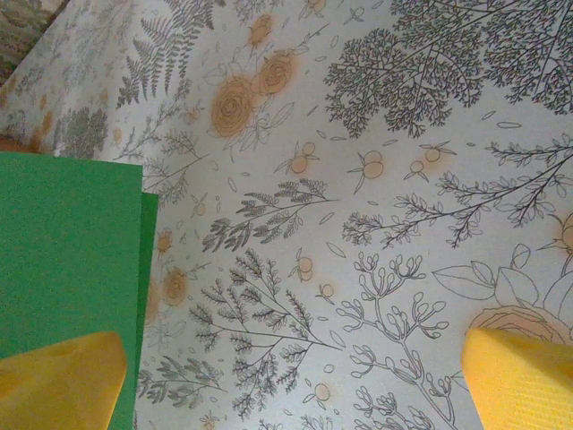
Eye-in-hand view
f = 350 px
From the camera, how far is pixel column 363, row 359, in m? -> Roughly 0.178m.
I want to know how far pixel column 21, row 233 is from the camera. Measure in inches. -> Roughly 6.3in.
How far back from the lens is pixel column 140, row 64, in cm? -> Roughly 33.0cm.
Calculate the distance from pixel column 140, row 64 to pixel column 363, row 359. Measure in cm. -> Roughly 32.1cm.
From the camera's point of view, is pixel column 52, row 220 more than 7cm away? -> Yes.
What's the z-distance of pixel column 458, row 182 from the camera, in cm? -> Roughly 16.1cm.
